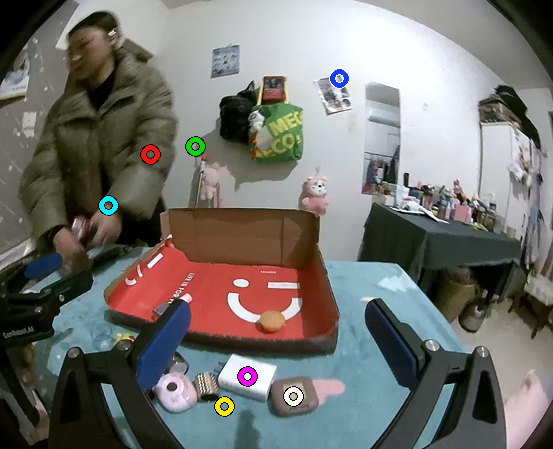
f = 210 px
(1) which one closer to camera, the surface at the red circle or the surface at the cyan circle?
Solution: surface at the cyan circle
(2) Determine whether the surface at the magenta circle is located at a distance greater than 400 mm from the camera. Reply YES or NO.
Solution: NO
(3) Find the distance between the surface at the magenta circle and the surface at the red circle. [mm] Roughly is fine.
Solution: 564
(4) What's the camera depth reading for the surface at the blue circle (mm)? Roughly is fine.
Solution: 1126
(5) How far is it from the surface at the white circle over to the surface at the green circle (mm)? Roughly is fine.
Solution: 1537
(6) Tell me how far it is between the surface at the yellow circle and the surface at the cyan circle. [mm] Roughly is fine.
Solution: 488
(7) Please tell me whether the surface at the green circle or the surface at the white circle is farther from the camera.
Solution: surface at the green circle
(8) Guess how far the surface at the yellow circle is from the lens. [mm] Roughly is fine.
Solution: 177
